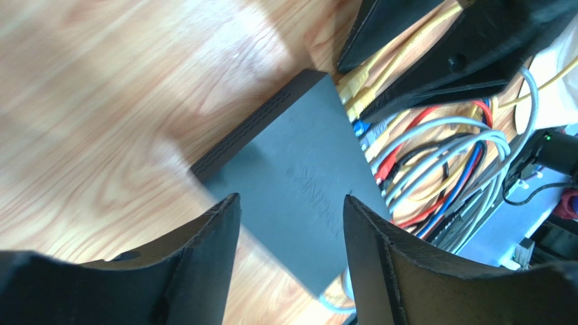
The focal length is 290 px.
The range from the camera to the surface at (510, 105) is 38.0 cm.
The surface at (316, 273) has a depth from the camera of 22.9 cm.
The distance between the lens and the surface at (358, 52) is 18.9 cm.
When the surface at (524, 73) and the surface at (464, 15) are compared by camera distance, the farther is the surface at (524, 73).
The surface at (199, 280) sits 8.4 cm from the camera.
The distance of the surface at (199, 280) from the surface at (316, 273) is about 16.0 cm.
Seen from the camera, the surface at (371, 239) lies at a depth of 9.6 cm.
